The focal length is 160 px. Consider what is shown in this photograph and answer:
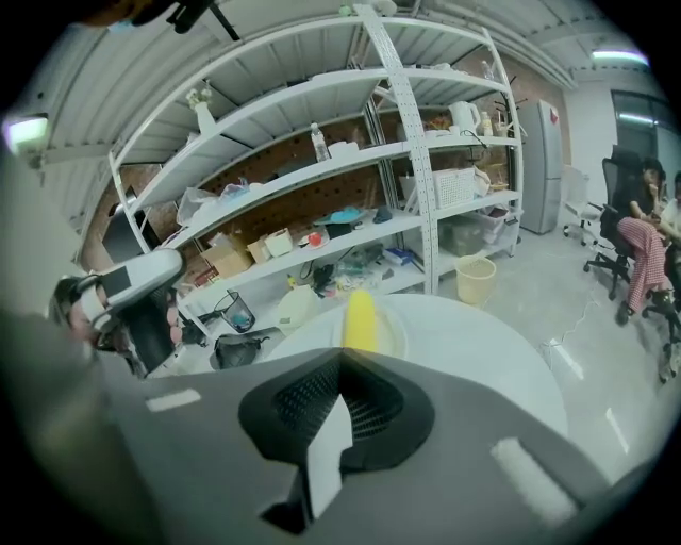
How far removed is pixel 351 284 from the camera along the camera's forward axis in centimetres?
117.0

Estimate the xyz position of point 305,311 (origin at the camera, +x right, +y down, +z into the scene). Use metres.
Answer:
(-0.193, 0.213, 0.824)

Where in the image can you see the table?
(484,358)

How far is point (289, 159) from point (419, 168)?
1.053m

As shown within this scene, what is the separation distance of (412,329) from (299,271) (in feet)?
4.582

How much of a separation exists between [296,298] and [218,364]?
0.975m

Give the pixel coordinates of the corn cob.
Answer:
(360, 316)

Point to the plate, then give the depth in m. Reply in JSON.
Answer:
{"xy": [394, 336], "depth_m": 0.259}

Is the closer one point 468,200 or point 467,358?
point 467,358

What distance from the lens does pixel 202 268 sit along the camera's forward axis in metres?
1.565

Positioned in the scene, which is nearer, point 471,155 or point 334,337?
point 334,337

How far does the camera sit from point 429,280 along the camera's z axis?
109.4cm

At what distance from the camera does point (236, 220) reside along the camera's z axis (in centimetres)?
135.8

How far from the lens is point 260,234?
4.825 feet

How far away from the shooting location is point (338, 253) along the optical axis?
153.7 centimetres

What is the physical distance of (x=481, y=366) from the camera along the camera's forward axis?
0.559ft

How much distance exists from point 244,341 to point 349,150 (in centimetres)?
151.2

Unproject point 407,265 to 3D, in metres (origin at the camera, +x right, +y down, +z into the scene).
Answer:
(0.511, -0.043, 1.226)

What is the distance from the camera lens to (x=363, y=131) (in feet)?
3.660

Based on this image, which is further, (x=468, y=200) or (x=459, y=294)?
(x=459, y=294)
